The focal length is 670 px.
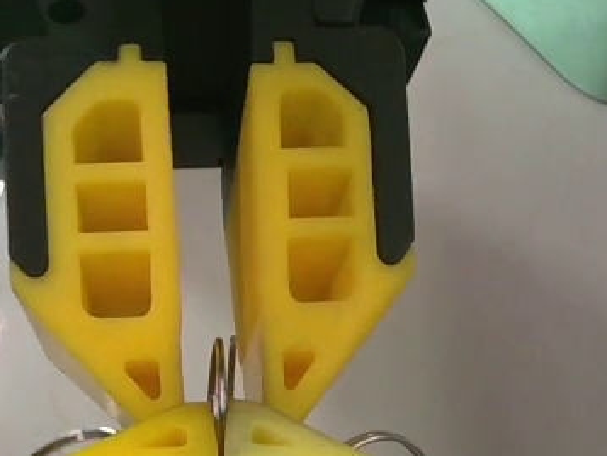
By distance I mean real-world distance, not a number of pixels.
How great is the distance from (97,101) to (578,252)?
361 mm

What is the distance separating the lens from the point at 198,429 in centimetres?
8.2

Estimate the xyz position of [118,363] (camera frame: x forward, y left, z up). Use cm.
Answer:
(9.7, 2.7, -2.0)

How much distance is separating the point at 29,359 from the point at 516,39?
0.40m

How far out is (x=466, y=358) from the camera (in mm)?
359

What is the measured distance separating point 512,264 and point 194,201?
18.3 centimetres

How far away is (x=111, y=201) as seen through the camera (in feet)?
0.34

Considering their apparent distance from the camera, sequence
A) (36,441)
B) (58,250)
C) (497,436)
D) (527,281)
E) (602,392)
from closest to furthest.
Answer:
(58,250), (36,441), (497,436), (602,392), (527,281)

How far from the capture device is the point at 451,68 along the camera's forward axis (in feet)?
1.57

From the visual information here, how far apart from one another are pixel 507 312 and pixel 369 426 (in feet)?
0.34

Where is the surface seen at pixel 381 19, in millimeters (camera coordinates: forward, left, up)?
(150, -17, 46)

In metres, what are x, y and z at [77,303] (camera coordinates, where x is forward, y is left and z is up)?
(0.097, 0.034, -0.011)

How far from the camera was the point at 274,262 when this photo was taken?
105mm

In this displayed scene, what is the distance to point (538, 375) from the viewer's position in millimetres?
362

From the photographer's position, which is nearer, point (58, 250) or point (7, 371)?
point (58, 250)

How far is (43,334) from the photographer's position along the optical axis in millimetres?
99

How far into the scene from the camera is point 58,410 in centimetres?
30.2

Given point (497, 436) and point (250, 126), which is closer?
point (250, 126)

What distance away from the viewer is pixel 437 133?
0.44 m

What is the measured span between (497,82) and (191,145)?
1.215 ft

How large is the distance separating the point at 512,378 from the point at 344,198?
0.902 ft

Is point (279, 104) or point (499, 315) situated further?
point (499, 315)

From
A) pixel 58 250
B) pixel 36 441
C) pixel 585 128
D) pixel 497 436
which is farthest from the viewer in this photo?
pixel 585 128
